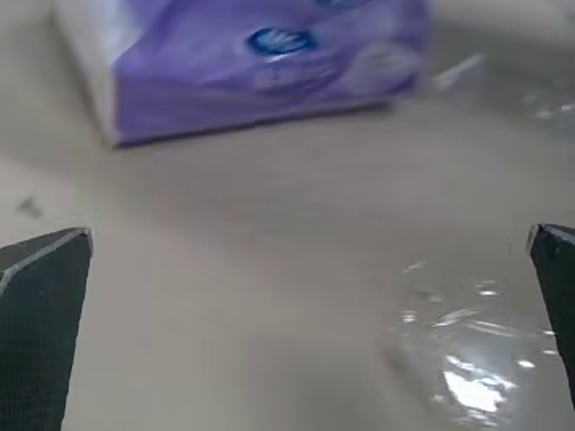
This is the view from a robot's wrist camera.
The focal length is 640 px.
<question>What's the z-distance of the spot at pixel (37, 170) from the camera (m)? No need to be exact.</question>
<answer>roughly 0.17 m</answer>
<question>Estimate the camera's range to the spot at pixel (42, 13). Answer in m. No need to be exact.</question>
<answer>roughly 0.24 m</answer>
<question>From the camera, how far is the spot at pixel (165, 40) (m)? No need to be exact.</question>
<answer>roughly 0.19 m</answer>
